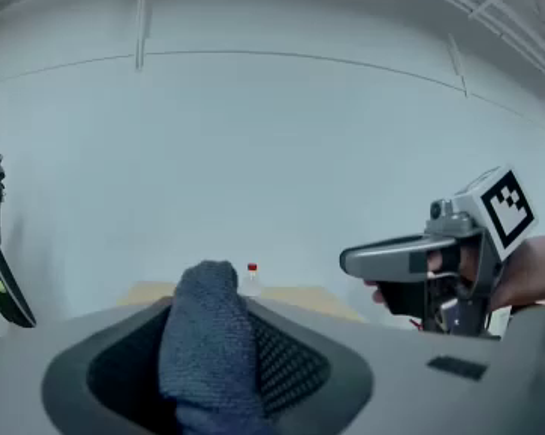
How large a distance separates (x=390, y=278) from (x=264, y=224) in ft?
3.576

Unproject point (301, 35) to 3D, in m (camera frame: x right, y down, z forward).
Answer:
(0.276, -1.233, 1.328)

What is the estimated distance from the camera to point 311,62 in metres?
1.348

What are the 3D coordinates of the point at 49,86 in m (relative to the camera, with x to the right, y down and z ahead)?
(-1.658, -0.994, 1.001)

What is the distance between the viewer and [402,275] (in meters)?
0.213

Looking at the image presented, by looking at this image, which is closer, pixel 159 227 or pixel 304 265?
pixel 159 227

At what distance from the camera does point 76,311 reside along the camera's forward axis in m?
1.093

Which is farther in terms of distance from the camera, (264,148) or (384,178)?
(384,178)

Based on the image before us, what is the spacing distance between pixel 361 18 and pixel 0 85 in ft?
10.639

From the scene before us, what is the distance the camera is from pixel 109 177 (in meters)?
1.129

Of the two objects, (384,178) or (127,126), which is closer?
(127,126)

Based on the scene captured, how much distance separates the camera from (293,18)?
1315 millimetres

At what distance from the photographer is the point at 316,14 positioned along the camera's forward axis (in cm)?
134.8

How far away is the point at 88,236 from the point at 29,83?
58.34 inches

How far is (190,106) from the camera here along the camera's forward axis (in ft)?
3.977

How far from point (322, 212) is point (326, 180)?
0.187 metres

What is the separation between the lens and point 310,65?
1346 millimetres
